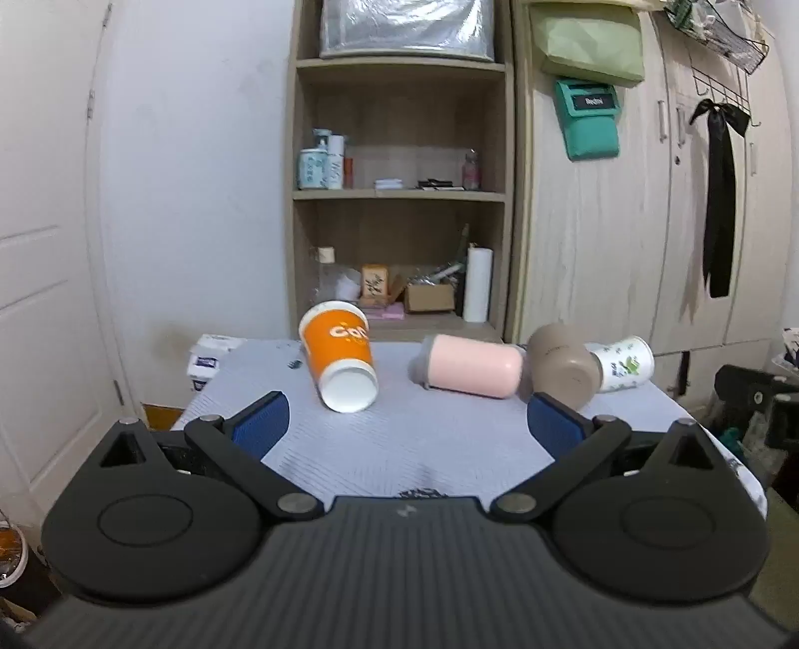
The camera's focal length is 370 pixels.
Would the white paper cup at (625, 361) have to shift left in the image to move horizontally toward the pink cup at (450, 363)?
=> yes
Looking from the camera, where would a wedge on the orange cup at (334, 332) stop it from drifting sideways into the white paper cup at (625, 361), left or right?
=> right
